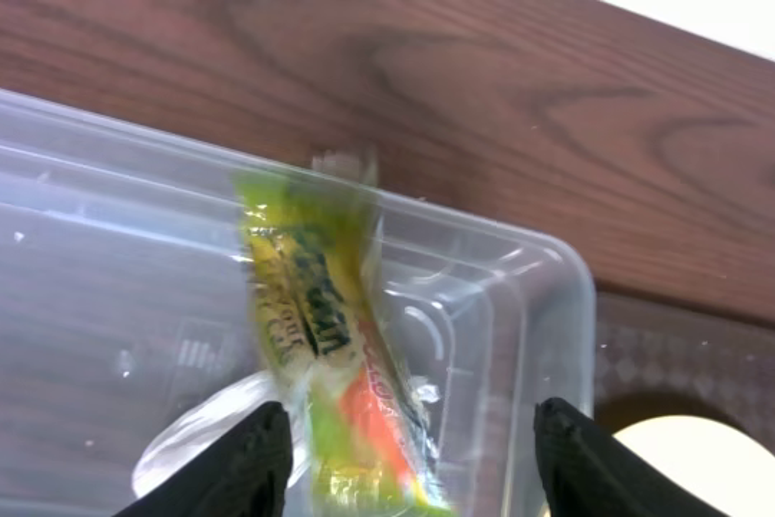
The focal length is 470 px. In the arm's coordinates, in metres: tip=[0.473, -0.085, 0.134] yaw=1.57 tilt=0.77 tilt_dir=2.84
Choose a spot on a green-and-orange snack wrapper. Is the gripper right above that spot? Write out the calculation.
Green-and-orange snack wrapper: at (307, 221)
Going straight down, the gripper lands at: (349, 410)
Error right in the image ≈ -0.019 m
Error up in the image ≈ 0.061 m
Image right, in the arm's axes = (cos(yaw), sin(yaw)) = (cos(1.57), sin(1.57)) = (0.001, 1.000)
Image up, in the arm's axes = (-sin(yaw), cos(yaw)) = (-1.000, 0.001)
Move = error right × image right + error up × image up = -0.019 × (0.001, 1.000) + 0.061 × (-1.000, 0.001) = (-0.061, -0.019) m
Goal = tip + move = (0.473, -0.085) + (-0.061, -0.019) = (0.412, -0.104) m
Distance to move = √((-0.061)² + (-0.019)²) = 0.064 m
Lined up (within 0.02 m)? 0.064 ≥ 0.02, so no
